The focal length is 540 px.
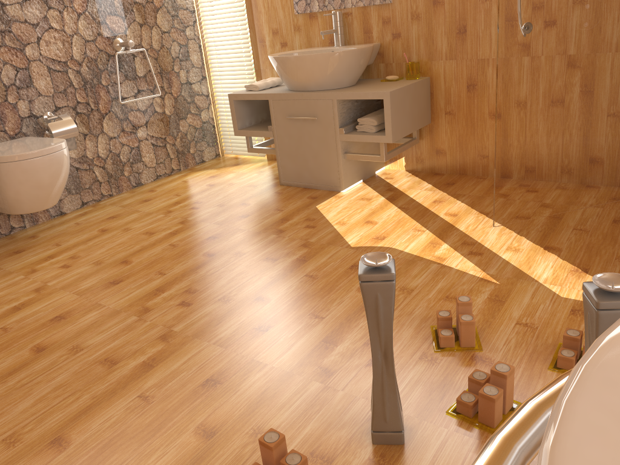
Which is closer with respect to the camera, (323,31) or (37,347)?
(37,347)

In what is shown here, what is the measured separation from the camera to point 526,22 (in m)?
2.07

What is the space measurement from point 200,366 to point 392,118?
168 cm

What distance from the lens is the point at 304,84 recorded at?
3048mm

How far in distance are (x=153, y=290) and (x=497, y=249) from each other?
1426 mm

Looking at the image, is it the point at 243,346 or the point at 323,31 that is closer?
the point at 243,346

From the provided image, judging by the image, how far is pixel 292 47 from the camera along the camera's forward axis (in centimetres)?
356

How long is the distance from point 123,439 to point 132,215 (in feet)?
6.33

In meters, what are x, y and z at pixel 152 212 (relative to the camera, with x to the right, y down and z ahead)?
(-0.93, -0.12, 3.15)

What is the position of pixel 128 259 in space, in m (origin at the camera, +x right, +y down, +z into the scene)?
(-0.86, 0.13, 2.53)

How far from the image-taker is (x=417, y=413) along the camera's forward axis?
4.52ft

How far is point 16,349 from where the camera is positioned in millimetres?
1886

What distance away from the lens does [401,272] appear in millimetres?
2110

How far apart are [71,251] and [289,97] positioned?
1.45 meters

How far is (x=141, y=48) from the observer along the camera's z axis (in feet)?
11.3

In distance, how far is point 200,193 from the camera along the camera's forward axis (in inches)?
134

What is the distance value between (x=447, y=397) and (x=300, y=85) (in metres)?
2.13

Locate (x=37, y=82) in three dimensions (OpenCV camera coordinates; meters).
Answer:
(-1.54, -0.85, 3.04)

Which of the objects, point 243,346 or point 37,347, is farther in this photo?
point 37,347

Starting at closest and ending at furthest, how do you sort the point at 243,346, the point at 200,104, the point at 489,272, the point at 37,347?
the point at 243,346
the point at 37,347
the point at 489,272
the point at 200,104

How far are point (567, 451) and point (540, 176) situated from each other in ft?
7.17

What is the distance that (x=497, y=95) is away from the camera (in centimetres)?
215

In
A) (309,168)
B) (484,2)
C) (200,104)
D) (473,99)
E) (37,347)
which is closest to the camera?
(37,347)
